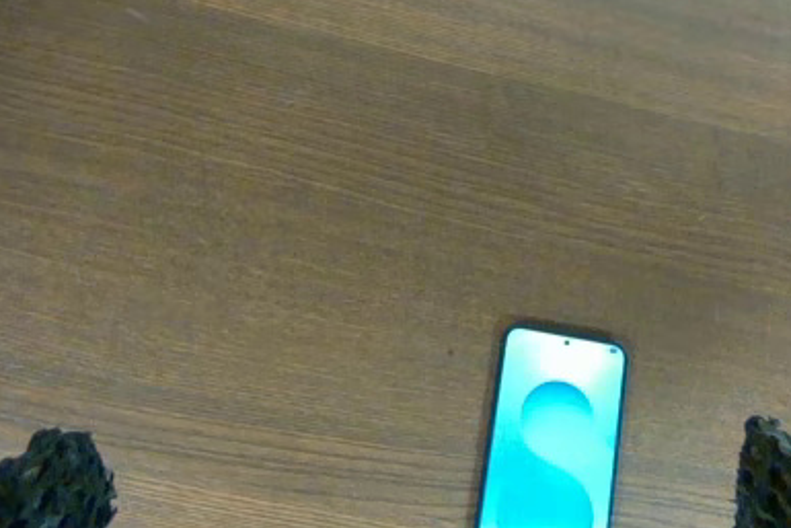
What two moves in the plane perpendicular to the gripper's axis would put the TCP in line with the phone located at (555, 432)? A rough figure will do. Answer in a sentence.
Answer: The alignment correction needed for the phone located at (555, 432) in the gripper's frame is 3 in to the right and 8 in down.
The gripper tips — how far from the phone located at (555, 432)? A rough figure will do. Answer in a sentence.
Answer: Measured at the fingertips, my distance to the phone located at (555, 432) is 12 in.
